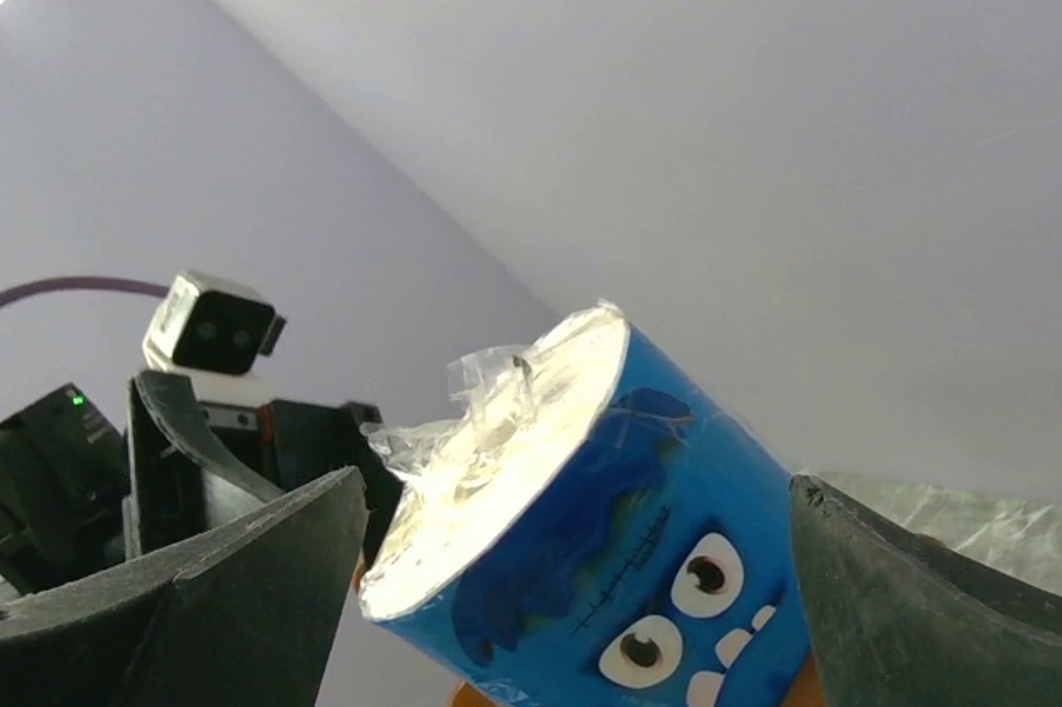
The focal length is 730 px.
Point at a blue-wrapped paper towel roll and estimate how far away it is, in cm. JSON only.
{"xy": [579, 572], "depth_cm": 16.8}
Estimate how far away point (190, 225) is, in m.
0.746
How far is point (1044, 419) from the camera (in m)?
0.464
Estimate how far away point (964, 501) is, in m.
0.588
